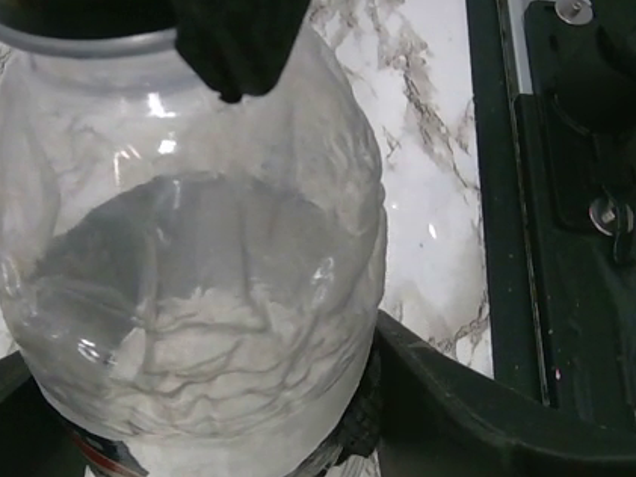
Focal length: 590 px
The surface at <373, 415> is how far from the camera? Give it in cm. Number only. 12.4
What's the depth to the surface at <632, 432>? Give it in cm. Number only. 35.6
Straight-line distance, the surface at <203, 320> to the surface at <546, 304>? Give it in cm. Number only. 35.2
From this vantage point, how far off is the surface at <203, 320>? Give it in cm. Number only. 7.0
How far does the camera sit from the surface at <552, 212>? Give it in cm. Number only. 40.9
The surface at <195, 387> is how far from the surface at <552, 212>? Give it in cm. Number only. 37.8
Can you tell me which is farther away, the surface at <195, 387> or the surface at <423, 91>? surface at <423, 91>
